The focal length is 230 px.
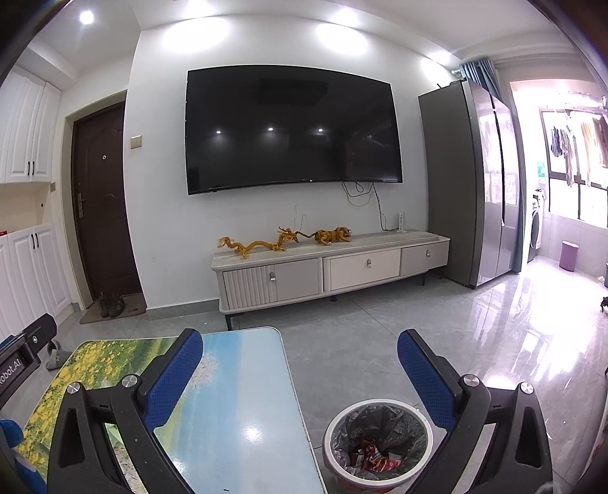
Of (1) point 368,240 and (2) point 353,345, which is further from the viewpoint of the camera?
(1) point 368,240

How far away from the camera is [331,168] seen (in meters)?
1.48

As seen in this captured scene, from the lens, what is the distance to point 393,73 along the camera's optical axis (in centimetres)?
143.8

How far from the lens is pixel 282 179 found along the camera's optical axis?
1410 millimetres

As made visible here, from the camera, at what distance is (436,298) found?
1490 millimetres

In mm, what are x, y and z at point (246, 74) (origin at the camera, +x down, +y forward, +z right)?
(-1242, 1117, -352)

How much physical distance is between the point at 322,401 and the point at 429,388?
2.859 ft

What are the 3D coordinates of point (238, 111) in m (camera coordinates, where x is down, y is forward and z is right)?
(-0.953, 1.189, -0.384)

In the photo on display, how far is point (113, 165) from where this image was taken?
153.4 cm

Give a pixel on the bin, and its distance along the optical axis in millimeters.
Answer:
(380, 409), 471 millimeters

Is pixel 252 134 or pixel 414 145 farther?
pixel 414 145

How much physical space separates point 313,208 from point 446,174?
119.7 cm

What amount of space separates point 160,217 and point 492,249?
251.4cm

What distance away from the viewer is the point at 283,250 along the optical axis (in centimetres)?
142.1

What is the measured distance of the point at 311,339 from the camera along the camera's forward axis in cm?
120.4

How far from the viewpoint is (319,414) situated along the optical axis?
735 millimetres

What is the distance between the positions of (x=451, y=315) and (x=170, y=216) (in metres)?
1.92

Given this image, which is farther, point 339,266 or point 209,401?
point 339,266
